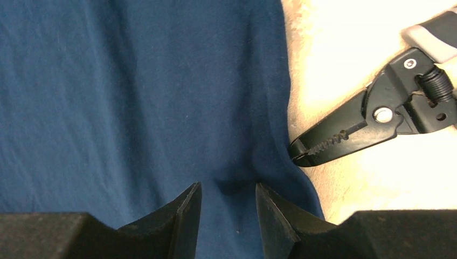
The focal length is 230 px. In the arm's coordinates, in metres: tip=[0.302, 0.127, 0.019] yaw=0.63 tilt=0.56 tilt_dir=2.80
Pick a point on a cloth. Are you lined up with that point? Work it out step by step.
Cloth: pixel (145, 83)
Where the gripper would land: (232, 184)
Offset right in the picture ≈ -0.060 m
Offset up in the picture ≈ 0.064 m
Picture right, in the arm's axes = (cos(yaw), sin(yaw)) = (cos(0.63), sin(0.63)) = (0.808, 0.589)
Picture up, in the arm's axes = (-sin(yaw), cos(yaw)) = (-0.589, 0.808)
Move = offset right × picture right + offset up × picture up = -0.060 × (0.808, 0.589) + 0.064 × (-0.589, 0.808) = (-0.086, 0.016) m
New position = tip + move = (0.302, 0.127) + (-0.086, 0.016) = (0.216, 0.143) m
Distance to move = √((-0.086)² + 0.016²) = 0.087 m
Lined up (within 0.02 m)? 0.087 ≥ 0.02, so no
